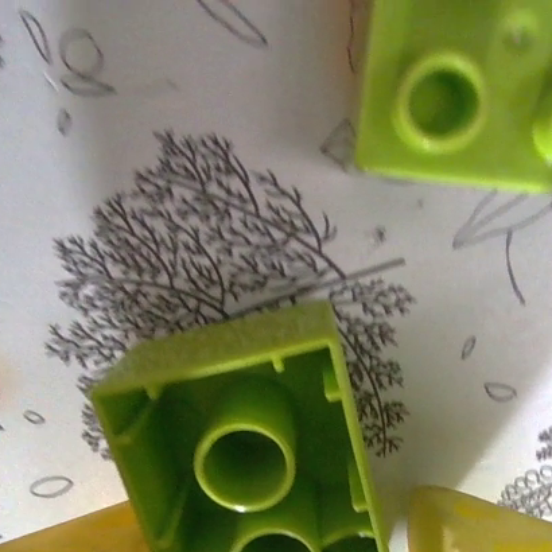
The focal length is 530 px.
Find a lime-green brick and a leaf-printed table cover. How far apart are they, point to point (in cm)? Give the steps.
Lime-green brick: at (229, 418), depth ≈ 7.0 cm
Leaf-printed table cover: at (88, 181), depth ≈ 8.0 cm
Gap in the image plane ≈ 4.1 cm
Depth gap = 8.0 − 7.0 = 1.0 cm
Distance = √(gap in the image plane² + depth gap²) = √(4.1² + 1.0²) = 4.2 cm
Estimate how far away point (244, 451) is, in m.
0.080
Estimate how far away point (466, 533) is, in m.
0.072
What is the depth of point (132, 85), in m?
0.076
